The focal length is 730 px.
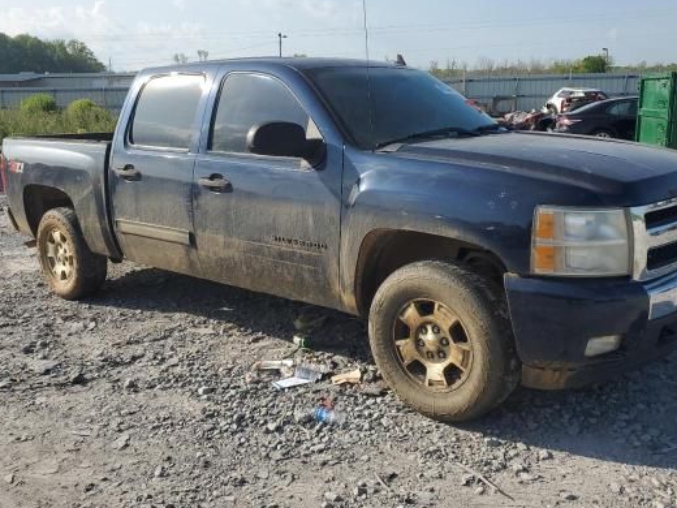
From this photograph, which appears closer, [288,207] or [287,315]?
[288,207]

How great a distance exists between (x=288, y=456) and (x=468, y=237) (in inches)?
53.2

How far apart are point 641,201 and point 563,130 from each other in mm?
13469

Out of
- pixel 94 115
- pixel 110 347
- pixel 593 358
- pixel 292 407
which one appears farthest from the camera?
pixel 94 115

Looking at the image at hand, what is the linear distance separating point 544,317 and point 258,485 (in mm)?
1483

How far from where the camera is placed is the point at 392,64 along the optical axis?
5099mm

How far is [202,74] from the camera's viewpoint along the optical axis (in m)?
4.87

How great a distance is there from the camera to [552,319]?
328 centimetres

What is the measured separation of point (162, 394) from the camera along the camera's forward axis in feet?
13.8

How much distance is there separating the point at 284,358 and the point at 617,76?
36871mm

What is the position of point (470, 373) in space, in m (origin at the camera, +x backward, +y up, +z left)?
(-3.60, -0.58, -0.65)

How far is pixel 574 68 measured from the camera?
5451 centimetres

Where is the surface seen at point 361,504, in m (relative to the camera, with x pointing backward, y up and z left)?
(-3.11, -1.06, -0.10)

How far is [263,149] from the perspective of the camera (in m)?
3.89

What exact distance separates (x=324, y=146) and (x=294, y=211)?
414 millimetres

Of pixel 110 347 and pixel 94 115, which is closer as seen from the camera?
pixel 110 347

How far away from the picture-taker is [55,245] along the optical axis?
6105 mm

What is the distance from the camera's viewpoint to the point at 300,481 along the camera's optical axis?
330 cm

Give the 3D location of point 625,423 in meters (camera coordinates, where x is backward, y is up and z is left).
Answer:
(-3.75, -0.86, -1.46)

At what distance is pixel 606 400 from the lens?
3.99 metres

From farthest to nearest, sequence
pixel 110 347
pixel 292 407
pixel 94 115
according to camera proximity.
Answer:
1. pixel 94 115
2. pixel 110 347
3. pixel 292 407

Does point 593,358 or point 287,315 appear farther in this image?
point 287,315

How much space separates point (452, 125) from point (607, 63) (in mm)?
56020
